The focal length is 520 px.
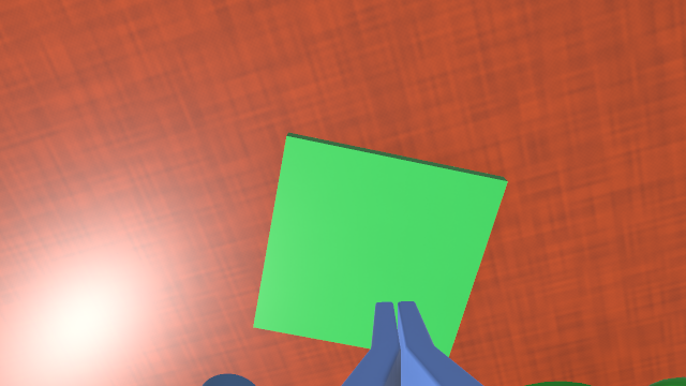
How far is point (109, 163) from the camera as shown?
0.17 meters

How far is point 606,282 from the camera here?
0.18m

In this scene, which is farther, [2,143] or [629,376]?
[629,376]

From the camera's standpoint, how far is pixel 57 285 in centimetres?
18.0

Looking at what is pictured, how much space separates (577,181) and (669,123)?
0.102 feet

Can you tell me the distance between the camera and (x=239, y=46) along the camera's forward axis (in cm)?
15.2

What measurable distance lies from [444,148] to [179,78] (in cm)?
8.3

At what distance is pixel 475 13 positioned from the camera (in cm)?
14.7

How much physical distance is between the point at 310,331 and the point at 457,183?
0.235 feet

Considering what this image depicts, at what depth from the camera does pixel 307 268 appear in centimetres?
17.1

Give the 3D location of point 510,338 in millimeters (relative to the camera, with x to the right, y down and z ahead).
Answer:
(60, 52, 185)

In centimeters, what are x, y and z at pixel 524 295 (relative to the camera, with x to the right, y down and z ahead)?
(6.3, 3.5, 17.9)

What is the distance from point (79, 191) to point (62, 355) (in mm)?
66

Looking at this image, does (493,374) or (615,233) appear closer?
(615,233)

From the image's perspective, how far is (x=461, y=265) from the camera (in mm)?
170

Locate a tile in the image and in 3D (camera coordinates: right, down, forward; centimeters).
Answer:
[372,241], at (1.0, 1.6, 16.7)

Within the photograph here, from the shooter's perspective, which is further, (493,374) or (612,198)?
(493,374)

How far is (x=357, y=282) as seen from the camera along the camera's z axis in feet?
0.57
